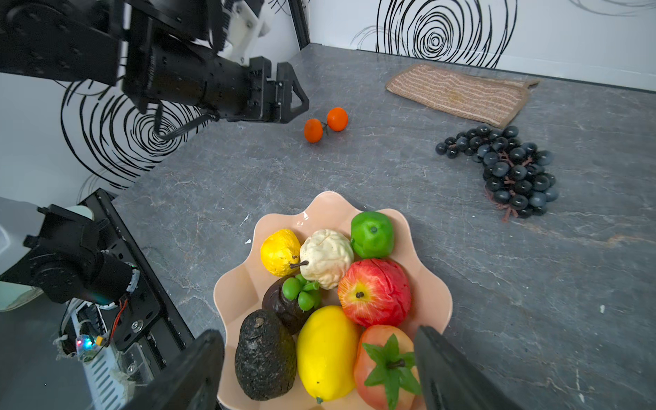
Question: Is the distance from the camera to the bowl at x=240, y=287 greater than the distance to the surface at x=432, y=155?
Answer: no

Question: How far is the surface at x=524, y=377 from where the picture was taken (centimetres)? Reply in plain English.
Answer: The surface at x=524, y=377 appears at a camera distance of 23.7 centimetres.

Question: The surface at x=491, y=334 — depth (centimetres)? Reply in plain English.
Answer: The surface at x=491, y=334 is at a depth of 26.0 centimetres.

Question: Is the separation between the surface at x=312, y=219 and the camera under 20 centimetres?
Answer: no

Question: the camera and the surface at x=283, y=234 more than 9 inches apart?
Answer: yes

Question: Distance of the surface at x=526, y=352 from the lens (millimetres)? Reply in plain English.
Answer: The camera is separated from the surface at x=526, y=352 by 247 millimetres.

